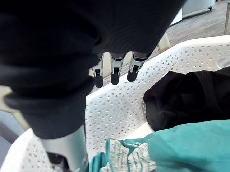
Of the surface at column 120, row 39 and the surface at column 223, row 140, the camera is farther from the surface at column 223, row 140.
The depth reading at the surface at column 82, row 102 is 6.0cm.
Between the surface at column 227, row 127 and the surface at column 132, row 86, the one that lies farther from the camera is the surface at column 132, row 86.
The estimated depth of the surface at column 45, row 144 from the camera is 6.1cm.
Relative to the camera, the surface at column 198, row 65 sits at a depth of 21.8cm.
